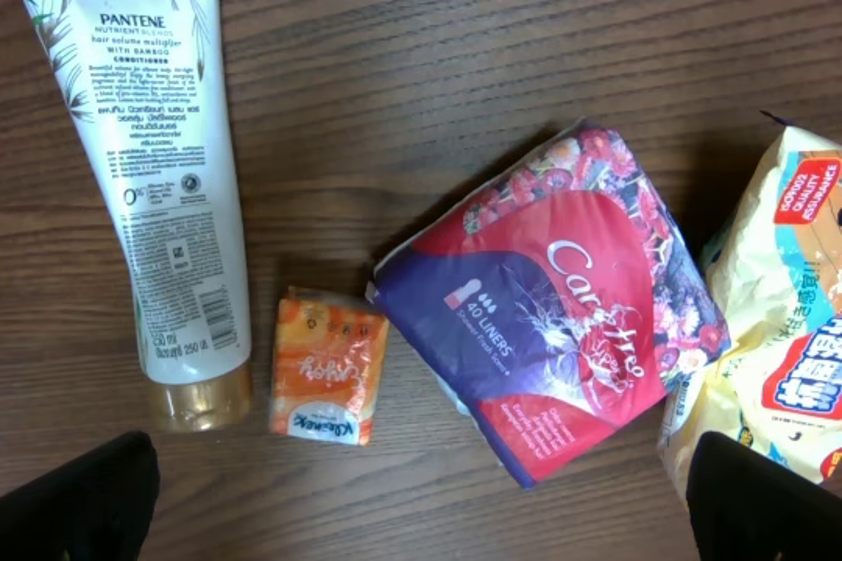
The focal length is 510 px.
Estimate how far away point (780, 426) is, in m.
0.26
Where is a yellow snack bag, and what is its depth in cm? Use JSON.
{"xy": [810, 312], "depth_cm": 21.7}
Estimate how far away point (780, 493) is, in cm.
6.9
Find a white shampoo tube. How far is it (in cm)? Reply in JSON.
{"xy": [162, 203], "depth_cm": 20.5}
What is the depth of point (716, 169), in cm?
25.7
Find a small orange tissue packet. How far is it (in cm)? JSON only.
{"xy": [328, 373], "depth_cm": 24.5}
